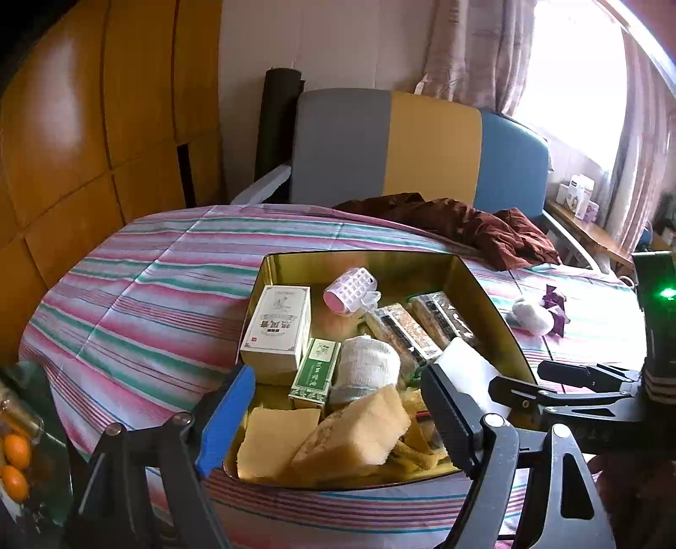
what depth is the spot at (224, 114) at 105cm
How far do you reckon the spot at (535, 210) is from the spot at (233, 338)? 124cm
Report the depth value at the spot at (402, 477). 17cm
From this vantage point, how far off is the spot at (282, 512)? 15cm
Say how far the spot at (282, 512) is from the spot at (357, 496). 6cm
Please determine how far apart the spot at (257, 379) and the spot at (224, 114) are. 144cm
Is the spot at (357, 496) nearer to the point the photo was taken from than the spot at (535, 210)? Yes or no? yes
